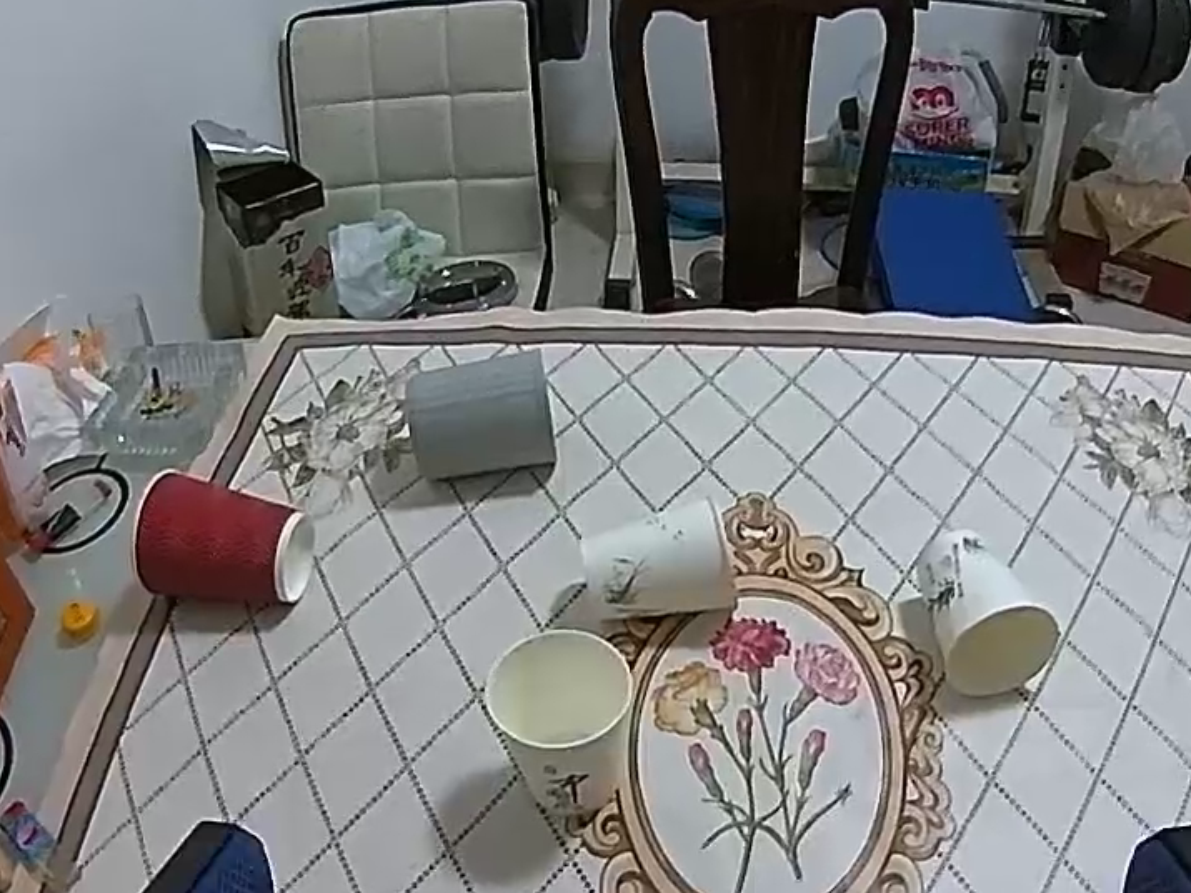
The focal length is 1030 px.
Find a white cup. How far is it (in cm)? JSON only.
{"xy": [995, 637], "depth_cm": 59.3}
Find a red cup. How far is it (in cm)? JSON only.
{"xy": [217, 545], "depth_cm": 62.8}
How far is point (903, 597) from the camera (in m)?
0.68
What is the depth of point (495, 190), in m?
1.56
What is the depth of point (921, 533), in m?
0.72
